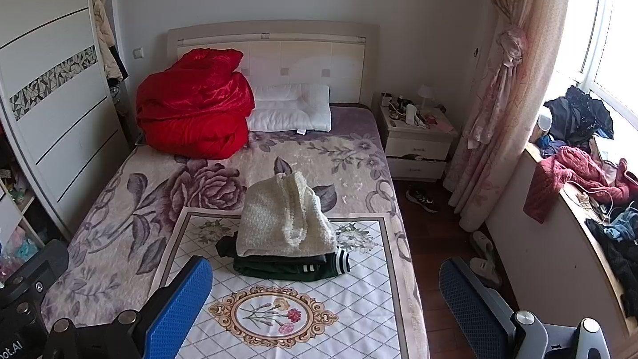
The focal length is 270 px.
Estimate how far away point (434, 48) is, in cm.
180.0
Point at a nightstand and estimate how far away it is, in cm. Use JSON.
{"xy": [417, 151], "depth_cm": 191.8}
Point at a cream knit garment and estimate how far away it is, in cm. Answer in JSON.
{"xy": [283, 222], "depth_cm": 93.5}
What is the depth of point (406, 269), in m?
1.035
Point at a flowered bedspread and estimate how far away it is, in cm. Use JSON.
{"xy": [116, 250], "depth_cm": 97.7}
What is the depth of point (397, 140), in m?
1.861
